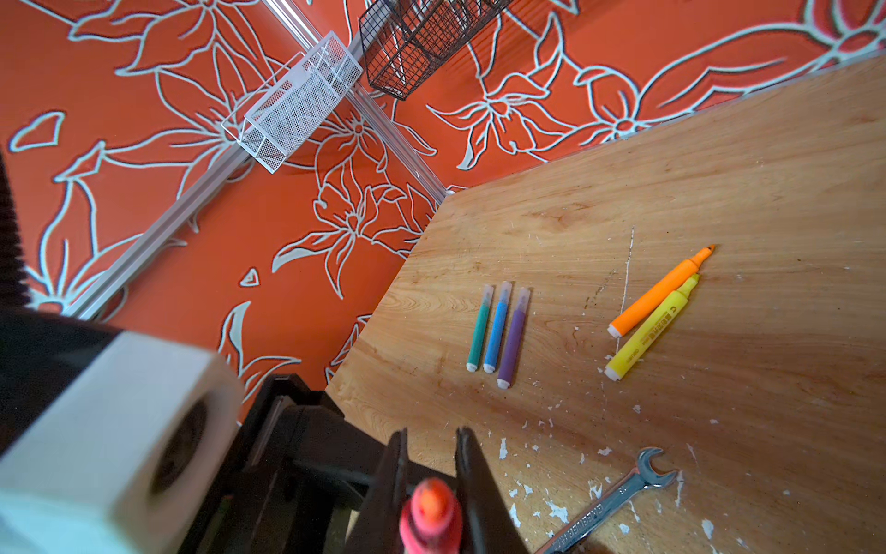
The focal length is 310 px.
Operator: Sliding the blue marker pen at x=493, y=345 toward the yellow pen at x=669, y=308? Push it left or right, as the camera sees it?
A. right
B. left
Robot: A.
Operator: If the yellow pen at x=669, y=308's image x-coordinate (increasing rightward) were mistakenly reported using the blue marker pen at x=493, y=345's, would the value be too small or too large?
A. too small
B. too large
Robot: A.
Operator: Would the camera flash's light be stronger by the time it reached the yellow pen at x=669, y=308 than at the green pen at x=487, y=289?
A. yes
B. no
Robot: A.
